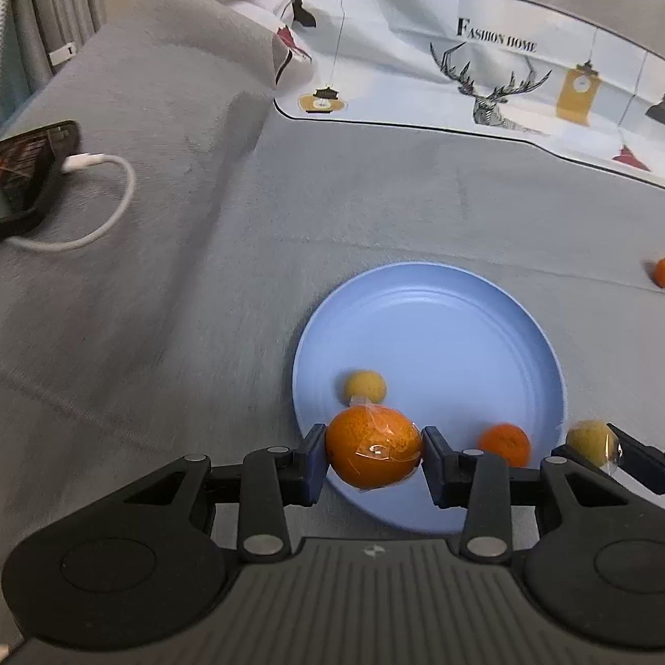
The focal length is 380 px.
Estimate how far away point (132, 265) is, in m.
0.185
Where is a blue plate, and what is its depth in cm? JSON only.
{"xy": [460, 354], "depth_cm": 28.1}
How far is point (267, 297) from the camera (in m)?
0.285
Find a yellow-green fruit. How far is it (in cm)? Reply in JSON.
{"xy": [367, 384], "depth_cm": 24.3}
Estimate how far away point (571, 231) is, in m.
0.375
